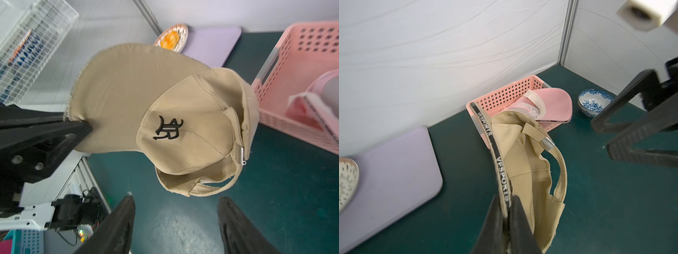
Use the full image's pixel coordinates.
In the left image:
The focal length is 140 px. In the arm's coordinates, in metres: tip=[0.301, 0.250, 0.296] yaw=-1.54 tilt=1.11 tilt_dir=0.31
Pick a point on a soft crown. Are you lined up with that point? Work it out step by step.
Soft crown: pixel (189, 136)
Where the gripper would land if lowered vertically: (239, 217)
Error right in the image ≈ -0.019 m
Error up in the image ≈ 0.092 m
Image right, in the arm's axes = (cos(yaw), sin(yaw)) = (cos(-1.54), sin(-1.54)) = (0.031, -1.000)
Image up, in the arm's axes = (-sin(yaw), cos(yaw)) = (1.000, 0.031)
Move = error right × image right + error up × image up = -0.019 × (0.031, -1.000) + 0.092 × (1.000, 0.031) = (0.091, 0.022) m
Goal = tip + move = (0.301, 0.250) + (0.091, 0.022) = (0.392, 0.272) m
Distance to move = √(0.091² + 0.022²) = 0.094 m
Lined up (within 0.02 m)? 0.094 ≥ 0.02, so no
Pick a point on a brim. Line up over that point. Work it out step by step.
Brim: pixel (119, 92)
Where the gripper would land if lowered vertically: (239, 217)
Error right in the image ≈ -0.053 m
Error up in the image ≈ 0.101 m
Image right, in the arm's axes = (cos(yaw), sin(yaw)) = (cos(-1.54), sin(-1.54)) = (0.031, -1.000)
Image up, in the arm's axes = (-sin(yaw), cos(yaw)) = (1.000, 0.031)
Move = error right × image right + error up × image up = -0.053 × (0.031, -1.000) + 0.101 × (1.000, 0.031) = (0.099, 0.056) m
Goal = tip + move = (0.301, 0.250) + (0.099, 0.056) = (0.400, 0.306) m
Distance to move = √(0.099² + 0.056²) = 0.114 m
Lined up before the move (within 0.02 m)? 0.114 ≥ 0.02, so no
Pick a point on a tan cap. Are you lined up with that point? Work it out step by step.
Tan cap: pixel (192, 105)
Where the gripper would land if lowered vertically: (239, 217)
Error right in the image ≈ 0.002 m
Error up in the image ≈ 0.110 m
Image right, in the arm's axes = (cos(yaw), sin(yaw)) = (cos(-1.54), sin(-1.54)) = (0.031, -1.000)
Image up, in the arm's axes = (-sin(yaw), cos(yaw)) = (1.000, 0.031)
Move = error right × image right + error up × image up = 0.002 × (0.031, -1.000) + 0.110 × (1.000, 0.031) = (0.110, 0.001) m
Goal = tip + move = (0.301, 0.250) + (0.110, 0.001) = (0.411, 0.251) m
Distance to move = √(0.110² + 0.001²) = 0.110 m
Lined up (within 0.02 m)? 0.110 ≥ 0.02, so no
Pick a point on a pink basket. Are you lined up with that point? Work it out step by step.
Pink basket: pixel (317, 44)
Where the gripper would land if lowered vertically: (239, 217)
Error right in the image ≈ 0.243 m
Error up in the image ≈ 0.305 m
Image right, in the arm's axes = (cos(yaw), sin(yaw)) = (cos(-1.54), sin(-1.54)) = (0.031, -1.000)
Image up, in the arm's axes = (-sin(yaw), cos(yaw)) = (1.000, 0.031)
Move = error right × image right + error up × image up = 0.243 × (0.031, -1.000) + 0.305 × (1.000, 0.031) = (0.313, -0.234) m
Goal = tip + move = (0.301, 0.250) + (0.313, -0.234) = (0.614, 0.016) m
Distance to move = √(0.313² + (-0.234)²) = 0.391 m
Lined up (within 0.02 m)? 0.391 ≥ 0.02, so no
